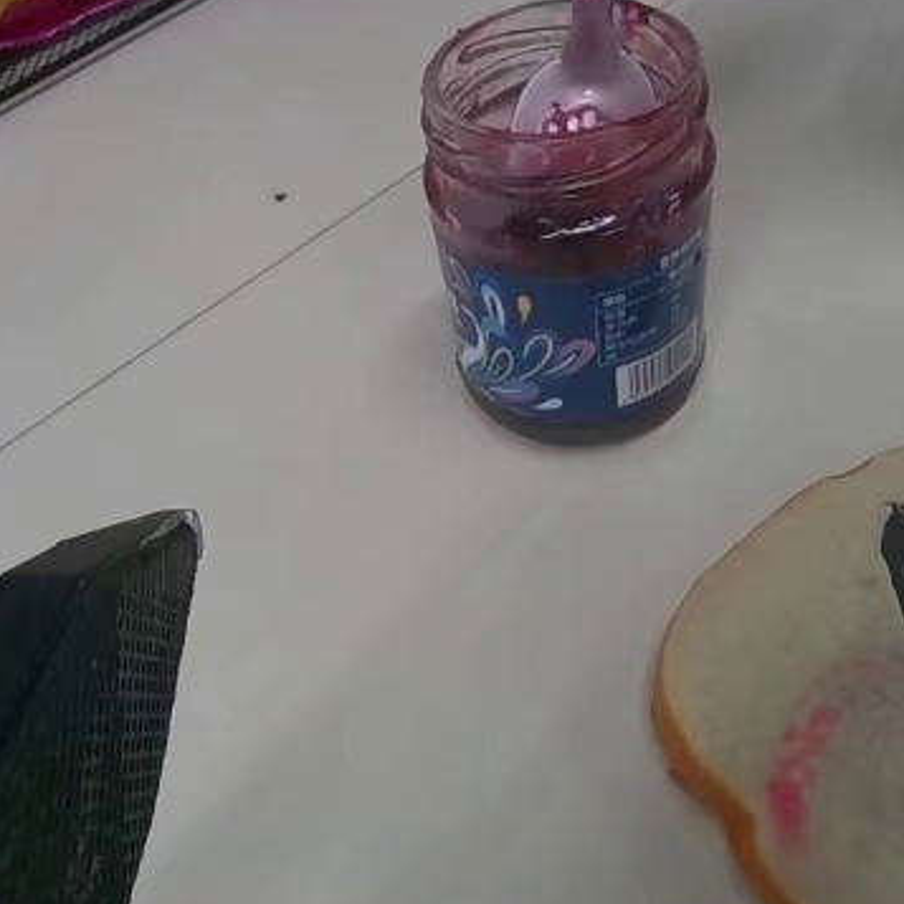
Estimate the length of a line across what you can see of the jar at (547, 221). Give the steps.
Actual size ≈ 5.2 cm
Opposite edges: (434, 221), (707, 221)
Apparent size = 707 − 434 = 273 px
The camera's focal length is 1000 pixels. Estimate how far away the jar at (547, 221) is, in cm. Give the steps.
Distance = focal length × actual size ÷ apparent size = 1000 × 5.2 ÷ 273 = 19.0 cm
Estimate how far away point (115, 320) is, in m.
0.280
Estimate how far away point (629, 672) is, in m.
0.188
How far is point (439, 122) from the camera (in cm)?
17.8
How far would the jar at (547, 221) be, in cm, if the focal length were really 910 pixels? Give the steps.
Distance = focal length × actual size ÷ apparent size = 910 × 5.2 ÷ 273 = 17.3 cm
